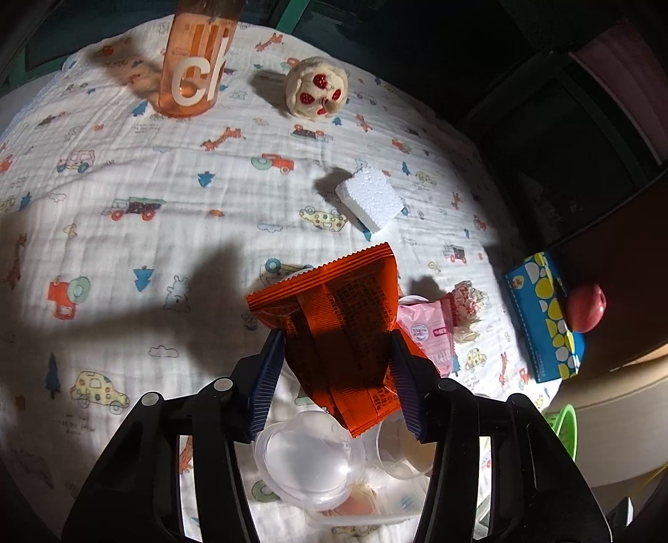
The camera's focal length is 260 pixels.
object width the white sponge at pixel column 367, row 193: 5.9cm
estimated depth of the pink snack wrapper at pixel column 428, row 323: 21.5cm
